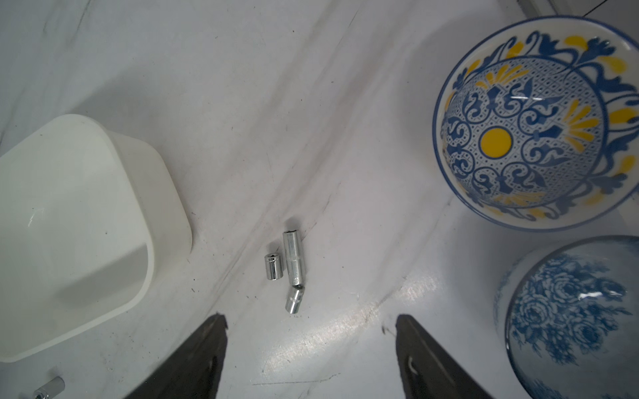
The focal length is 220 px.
Operator: Point (464,232) is how far from point (381,349), in mm?
Robot: roughly 128 mm
Operator: Depth of point (484,146) from the viewer, in mm?
Robot: roughly 185 mm
Operator: Can you tell how far point (381,349) is from the camera, in mm?
Robot: roughly 216 mm
